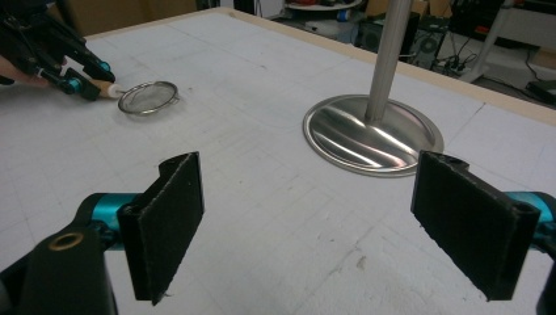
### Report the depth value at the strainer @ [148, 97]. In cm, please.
It's 37.0 cm away.

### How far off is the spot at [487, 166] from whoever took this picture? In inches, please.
I'd estimate 10.6 in.

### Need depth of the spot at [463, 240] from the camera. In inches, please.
Around 3.1 in.

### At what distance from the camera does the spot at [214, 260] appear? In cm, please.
Roughly 20.1 cm from the viewpoint.

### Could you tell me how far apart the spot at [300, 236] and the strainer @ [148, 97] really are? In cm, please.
Approximately 27.8 cm.

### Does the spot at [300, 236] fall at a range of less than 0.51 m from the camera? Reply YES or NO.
YES.

